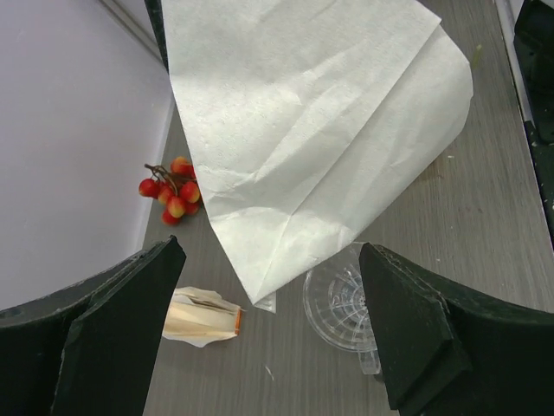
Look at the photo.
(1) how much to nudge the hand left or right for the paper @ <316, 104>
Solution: That's 0.6 in to the right.
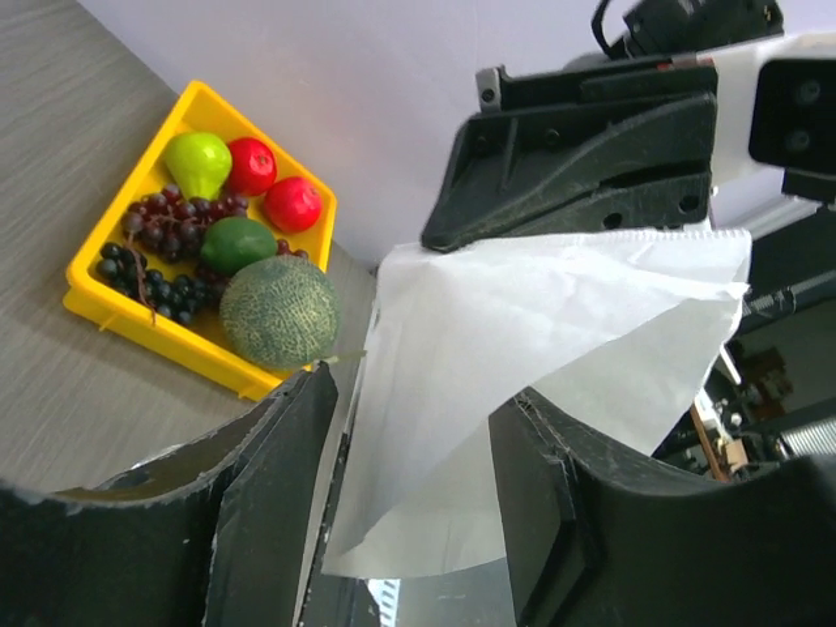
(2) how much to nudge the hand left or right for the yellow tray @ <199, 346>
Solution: That's 7.8 in to the left.
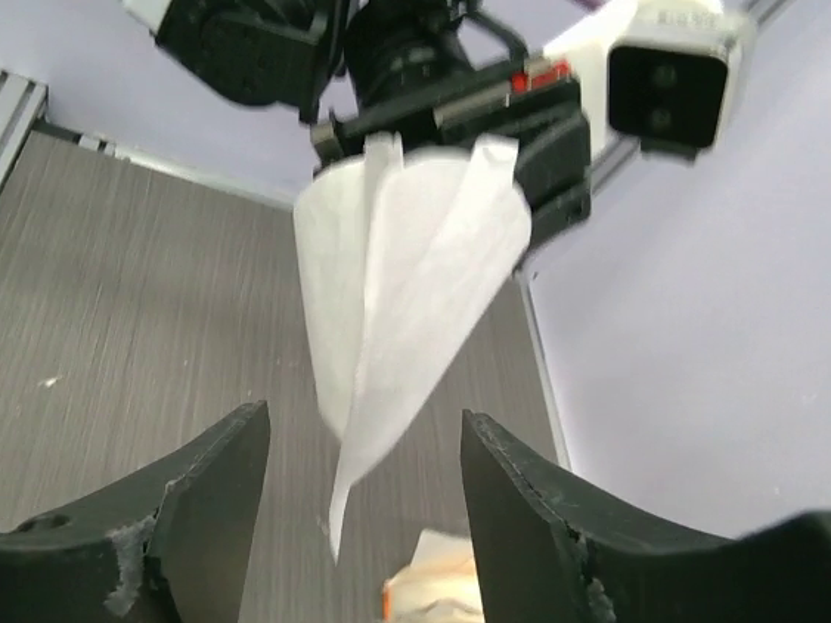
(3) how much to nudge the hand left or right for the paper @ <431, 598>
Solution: That's 2.1 in to the right.
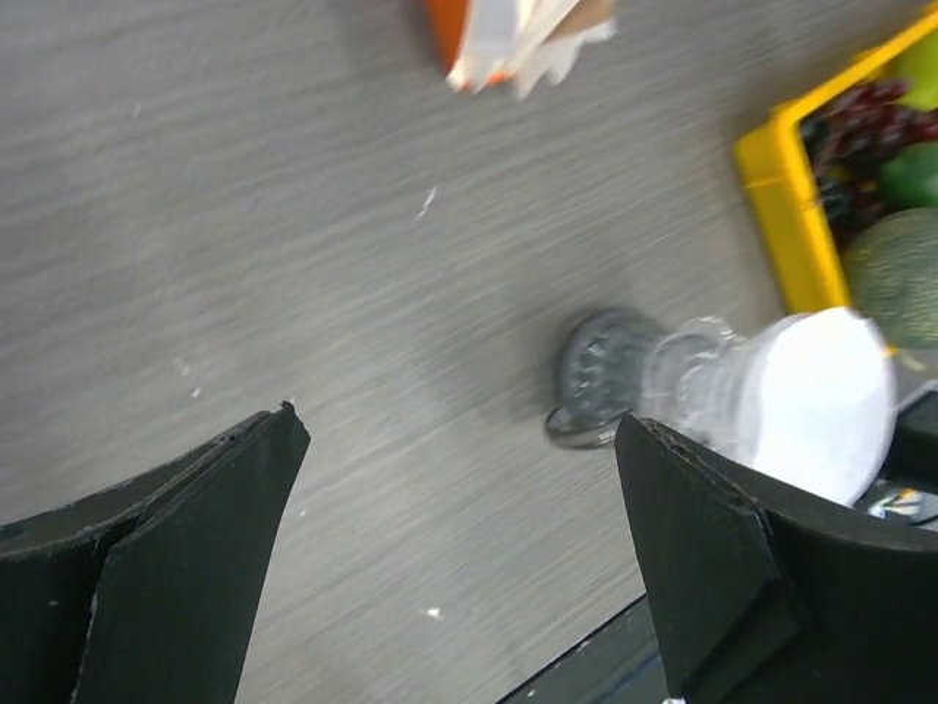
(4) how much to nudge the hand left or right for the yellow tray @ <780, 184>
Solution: That's 10.2 in to the right.
